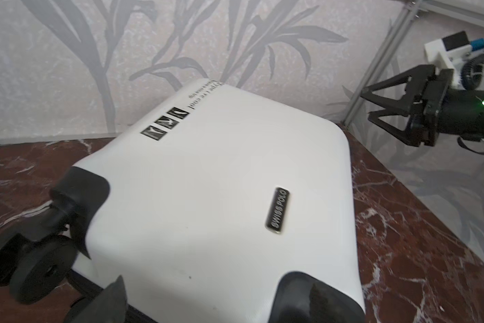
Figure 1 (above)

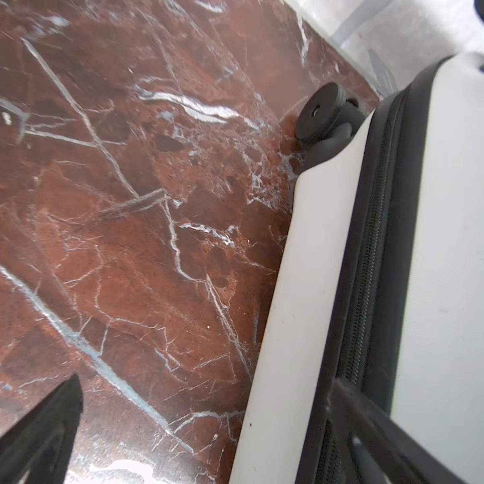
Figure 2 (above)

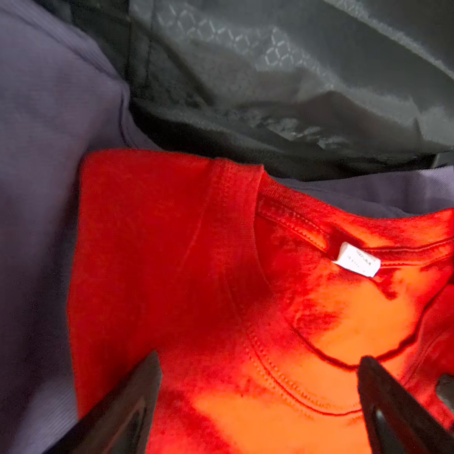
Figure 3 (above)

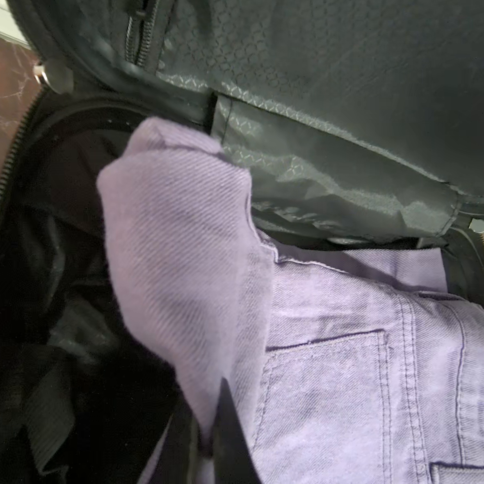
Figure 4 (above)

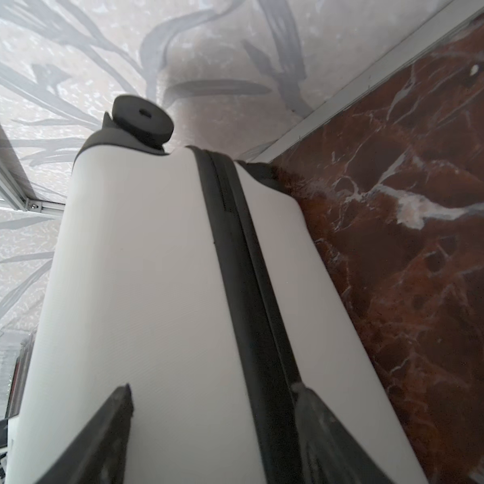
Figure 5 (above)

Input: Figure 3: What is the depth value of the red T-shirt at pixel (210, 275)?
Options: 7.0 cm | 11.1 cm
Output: 11.1 cm
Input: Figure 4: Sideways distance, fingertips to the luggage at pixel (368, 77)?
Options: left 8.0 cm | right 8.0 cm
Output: right 8.0 cm
